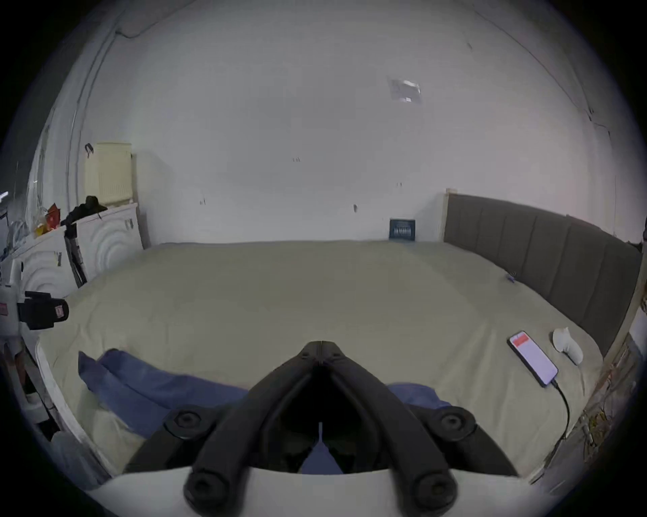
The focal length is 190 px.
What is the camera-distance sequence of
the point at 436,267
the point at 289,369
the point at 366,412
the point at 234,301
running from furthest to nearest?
the point at 436,267, the point at 234,301, the point at 289,369, the point at 366,412

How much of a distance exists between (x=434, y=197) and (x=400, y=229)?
1.040 feet

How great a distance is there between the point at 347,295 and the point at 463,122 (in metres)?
1.414

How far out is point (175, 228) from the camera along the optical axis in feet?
3.629

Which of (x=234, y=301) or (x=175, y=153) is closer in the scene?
(x=234, y=301)

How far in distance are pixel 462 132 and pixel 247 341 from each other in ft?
5.227

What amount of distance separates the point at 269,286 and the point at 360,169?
2.736 feet

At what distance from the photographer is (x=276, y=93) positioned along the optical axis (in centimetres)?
83.2

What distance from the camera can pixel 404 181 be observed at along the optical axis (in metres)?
1.027

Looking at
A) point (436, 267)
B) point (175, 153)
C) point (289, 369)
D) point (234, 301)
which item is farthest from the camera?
point (175, 153)

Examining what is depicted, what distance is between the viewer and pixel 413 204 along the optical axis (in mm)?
1072

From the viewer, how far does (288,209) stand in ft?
3.558

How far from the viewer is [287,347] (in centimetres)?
33.6

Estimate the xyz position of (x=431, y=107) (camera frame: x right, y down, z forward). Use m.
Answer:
(0.690, -0.972, 0.841)

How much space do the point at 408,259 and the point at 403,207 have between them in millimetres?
463

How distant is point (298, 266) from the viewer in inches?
28.01

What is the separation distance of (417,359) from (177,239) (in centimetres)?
152.9

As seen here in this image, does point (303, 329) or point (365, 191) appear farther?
point (365, 191)

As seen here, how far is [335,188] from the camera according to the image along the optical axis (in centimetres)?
104.6

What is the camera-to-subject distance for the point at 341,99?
855 millimetres

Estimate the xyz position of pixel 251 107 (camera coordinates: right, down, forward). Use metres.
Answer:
(-0.431, -0.911, 0.858)

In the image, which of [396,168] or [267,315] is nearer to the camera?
[267,315]

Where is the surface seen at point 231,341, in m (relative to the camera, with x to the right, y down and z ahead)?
(-0.187, 0.167, 0.338)
